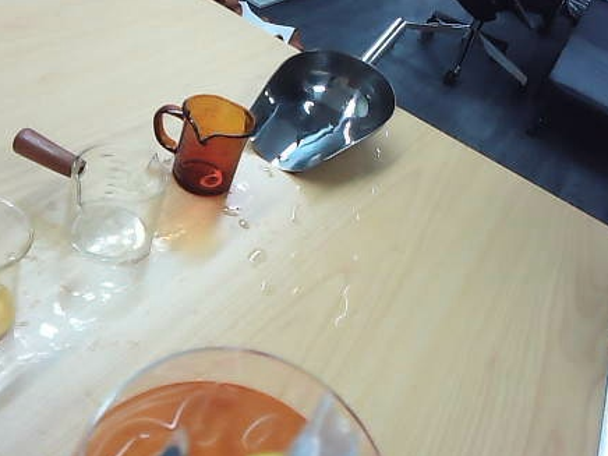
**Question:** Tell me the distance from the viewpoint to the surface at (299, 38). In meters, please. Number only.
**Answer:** 2.565

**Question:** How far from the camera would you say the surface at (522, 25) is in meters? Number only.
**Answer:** 3.510

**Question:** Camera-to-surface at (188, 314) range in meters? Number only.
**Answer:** 0.411

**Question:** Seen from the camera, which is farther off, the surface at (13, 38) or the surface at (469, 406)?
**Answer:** surface at (13, 38)

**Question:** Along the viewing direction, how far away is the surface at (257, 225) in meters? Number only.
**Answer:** 0.501

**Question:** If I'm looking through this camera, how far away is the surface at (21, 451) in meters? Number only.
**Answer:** 0.313

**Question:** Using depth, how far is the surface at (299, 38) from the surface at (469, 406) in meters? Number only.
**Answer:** 2.316

